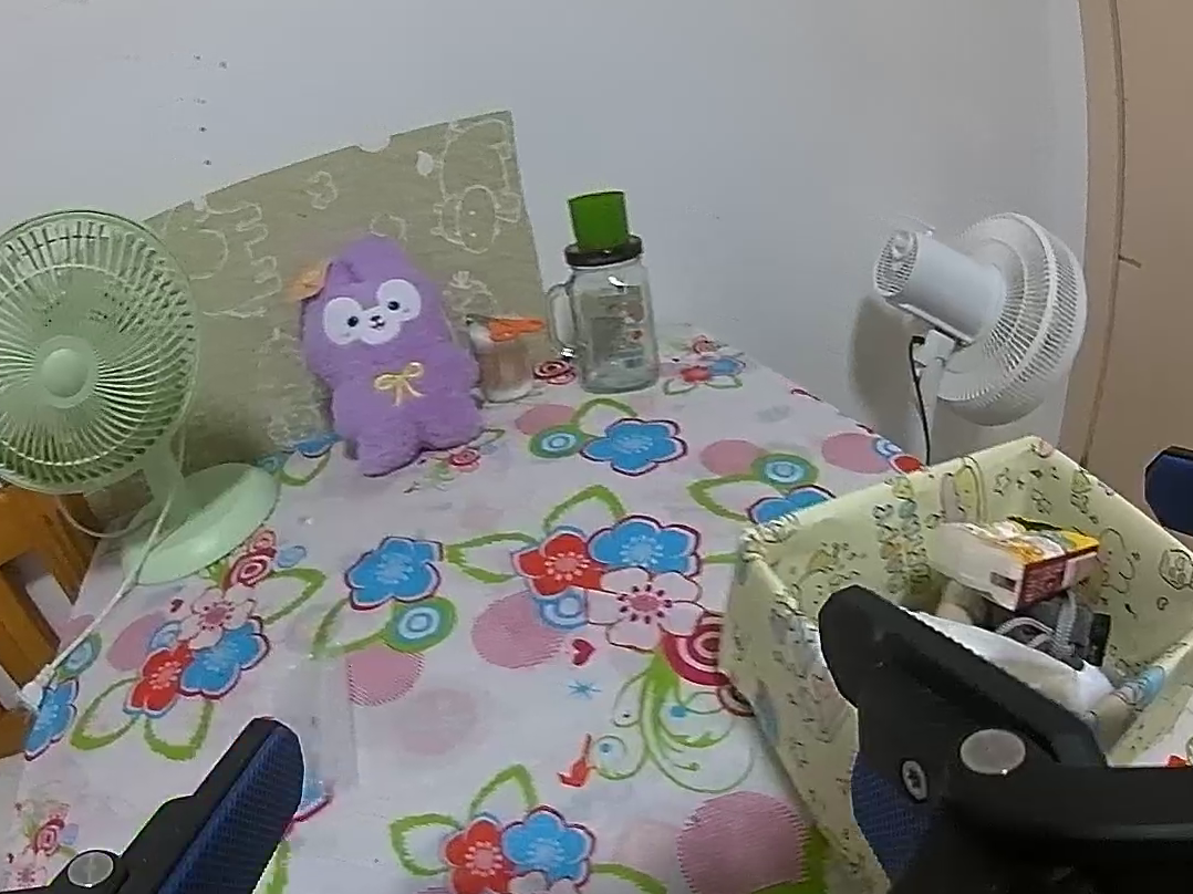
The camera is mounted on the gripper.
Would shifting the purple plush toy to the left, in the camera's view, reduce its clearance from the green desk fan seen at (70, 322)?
Yes.
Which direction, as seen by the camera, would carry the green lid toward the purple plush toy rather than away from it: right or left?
Left.
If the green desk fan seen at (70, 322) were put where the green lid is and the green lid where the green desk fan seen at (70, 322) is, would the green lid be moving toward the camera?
Yes.
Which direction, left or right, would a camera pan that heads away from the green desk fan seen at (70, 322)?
Right.
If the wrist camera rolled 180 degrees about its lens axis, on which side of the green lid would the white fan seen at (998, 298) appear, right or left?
Left.
